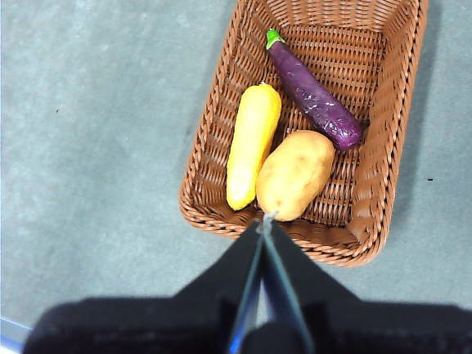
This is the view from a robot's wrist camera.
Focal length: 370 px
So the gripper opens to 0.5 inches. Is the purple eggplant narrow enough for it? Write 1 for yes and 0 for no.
0

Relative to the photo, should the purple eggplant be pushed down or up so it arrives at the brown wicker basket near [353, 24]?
up

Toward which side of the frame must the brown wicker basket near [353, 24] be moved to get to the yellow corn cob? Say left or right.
left

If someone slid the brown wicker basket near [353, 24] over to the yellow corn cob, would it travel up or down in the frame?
down

